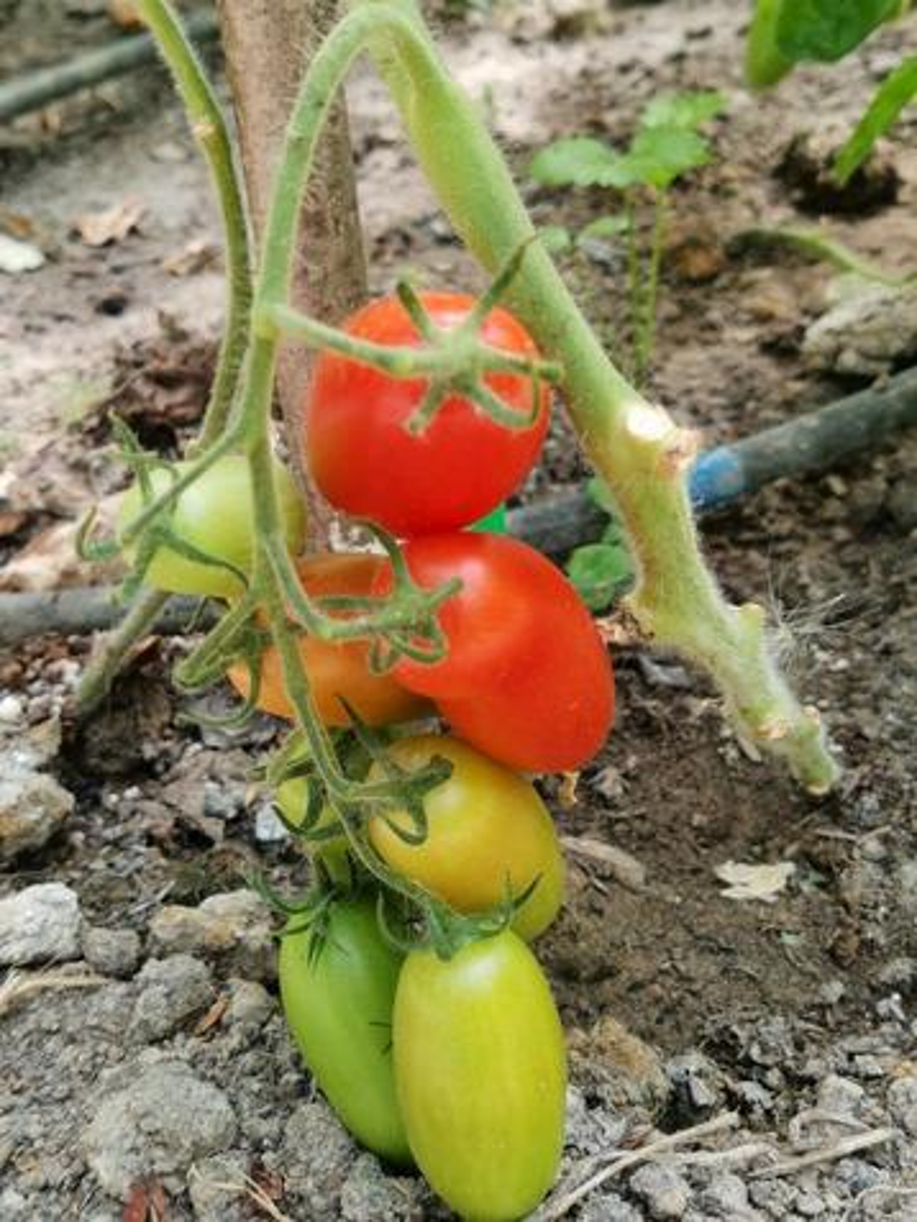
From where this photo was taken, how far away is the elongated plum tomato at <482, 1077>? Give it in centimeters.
59.7
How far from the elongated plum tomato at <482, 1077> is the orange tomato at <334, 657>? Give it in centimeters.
10.3
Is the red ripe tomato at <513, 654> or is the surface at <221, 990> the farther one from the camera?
surface at <221, 990>
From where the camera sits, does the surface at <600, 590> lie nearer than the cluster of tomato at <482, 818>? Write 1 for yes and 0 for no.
0
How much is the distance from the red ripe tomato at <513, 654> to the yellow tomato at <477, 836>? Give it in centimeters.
4.8
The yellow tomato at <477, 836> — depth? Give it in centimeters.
60.8
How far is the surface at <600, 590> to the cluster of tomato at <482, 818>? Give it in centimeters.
18.3
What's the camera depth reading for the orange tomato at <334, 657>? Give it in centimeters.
60.3
